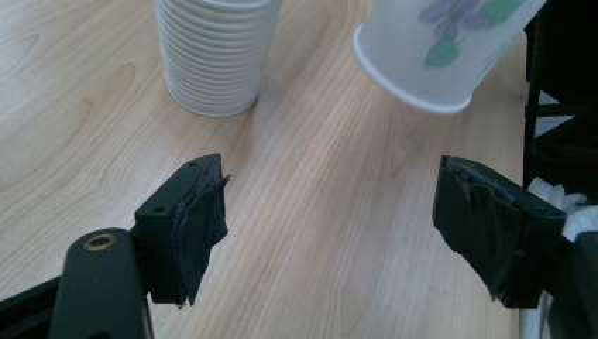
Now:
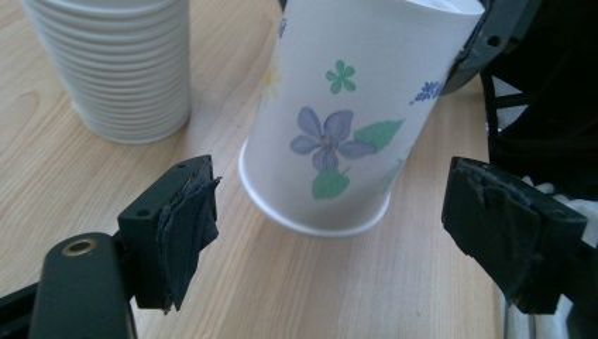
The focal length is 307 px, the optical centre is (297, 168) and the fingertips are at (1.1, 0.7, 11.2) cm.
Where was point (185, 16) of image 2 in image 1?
[276, 14]
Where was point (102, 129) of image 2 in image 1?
[188, 101]
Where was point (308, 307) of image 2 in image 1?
[352, 272]
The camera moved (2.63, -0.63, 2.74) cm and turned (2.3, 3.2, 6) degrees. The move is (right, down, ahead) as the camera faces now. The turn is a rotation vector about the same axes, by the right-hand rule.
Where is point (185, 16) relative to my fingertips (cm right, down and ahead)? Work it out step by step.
Same point in image 1: (276, 14)
Lens distortion: small
Without the rotation = (276, 14) rotated by (-2.3, -3.2, -6) degrees = (244, 32)
Shift in x = 244 - 185 = 59 px
Pixels from centre = 244 - 297 = -53 px
Depth = (focal length * move right - pixels from centre * move ahead) / shift = (307 * 2.63 - (-53) * 2.74) / 59 = (807.41 - (-145.22)) / 59 = 952.63 / 59 = 16.1 cm
Right of the camera = (x - centre x) * depth / focal length = (185 - 297) * 16.1 / 307 = -5.9 cm
Down from the camera = (y - centre y) * depth / focal length = (16 - 168) * 16.1 / 307 = -8.0 cm
From the fingertips = (right, down, depth) - fingertips = (-5.9, -8.0, 16.1) - (1.1, 0.7, 11.2) = (-7.0, -8.7, 4.9) cm
Between the fingers? no
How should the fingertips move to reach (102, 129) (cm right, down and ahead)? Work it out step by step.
Same point in image 1: (188, 101)
Lens distortion: small
Without the rotation = (188, 101) rotated by (-2.3, -3.2, -6) degrees = (163, 125)
Shift in x = 163 - 102 = 61 px
Pixels from centre = 163 - 297 = -134 px
Depth = (focal length * move right - pixels from centre * move ahead) / shift = (307 * 2.63 - (-134) * 2.74) / 61 = (807.41 - (-367.16)) / 61 = 1174.57 / 61 = 19.3 cm
Right of the camera ≈ -12.5 cm
Down from the camera ≈ -2.5 cm
From the fingertips = (right, down, depth) - fingertips = (-12.5, -2.5, 19.3) - (1.1, 0.7, 11.2) = (-13.6, -3.2, 8.1) cm
Between the fingers? no
